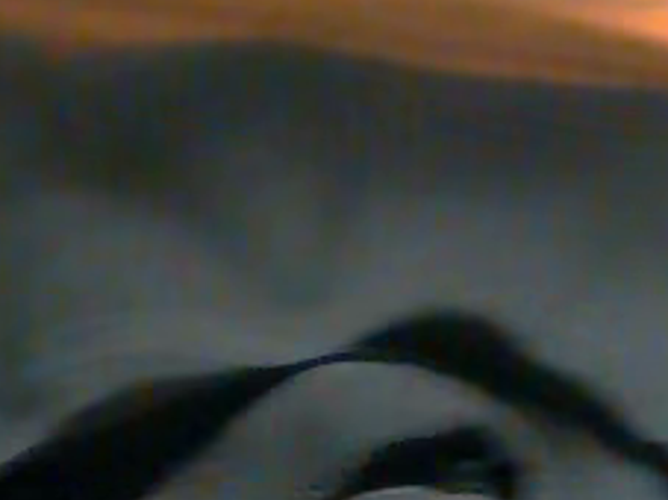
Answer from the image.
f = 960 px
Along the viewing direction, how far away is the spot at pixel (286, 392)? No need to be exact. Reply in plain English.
7 inches or so.
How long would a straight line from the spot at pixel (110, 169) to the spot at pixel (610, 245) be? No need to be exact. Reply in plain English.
Around 4 inches.
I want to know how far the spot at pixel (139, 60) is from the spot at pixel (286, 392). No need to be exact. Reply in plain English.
3 inches or so.
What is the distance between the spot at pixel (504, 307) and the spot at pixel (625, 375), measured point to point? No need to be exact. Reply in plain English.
Around 1 inch, point to point.
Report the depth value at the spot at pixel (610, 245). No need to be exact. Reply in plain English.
It's 8 inches away.
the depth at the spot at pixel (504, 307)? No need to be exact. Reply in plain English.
That's 7 inches.
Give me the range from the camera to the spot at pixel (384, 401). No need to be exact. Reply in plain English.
Roughly 8 inches.
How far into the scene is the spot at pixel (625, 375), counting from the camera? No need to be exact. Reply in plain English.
It's about 8 inches away.
